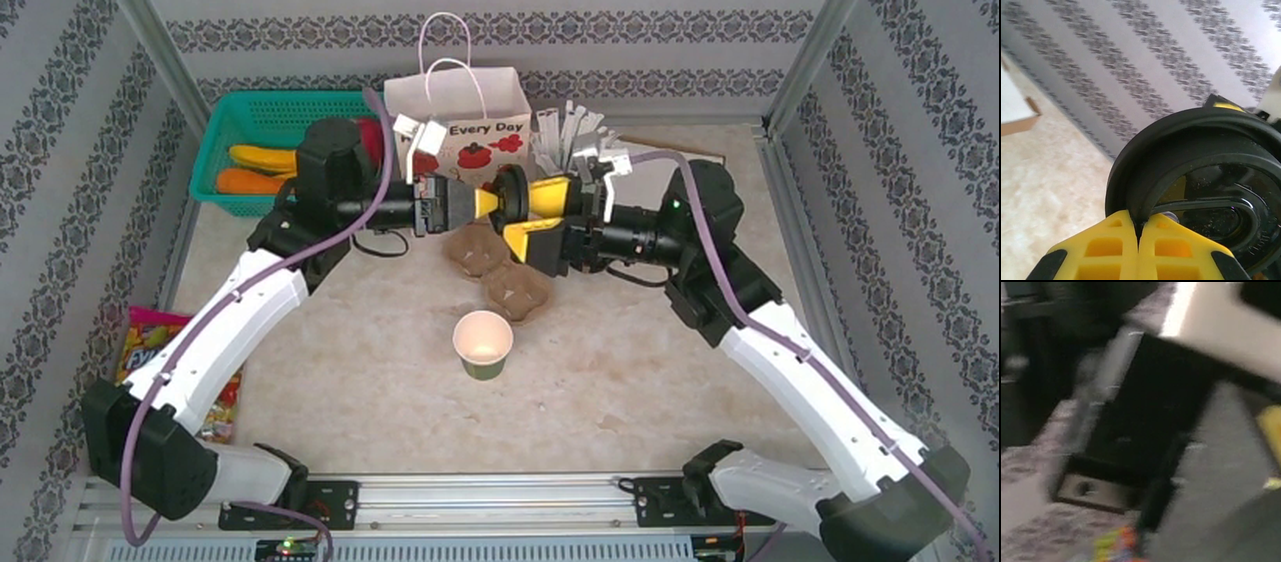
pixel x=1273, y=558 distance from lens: 3 inches
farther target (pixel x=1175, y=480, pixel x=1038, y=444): pixel x=1038, y=444
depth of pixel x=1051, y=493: 7 inches
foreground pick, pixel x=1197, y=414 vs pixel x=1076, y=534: pixel x=1197, y=414
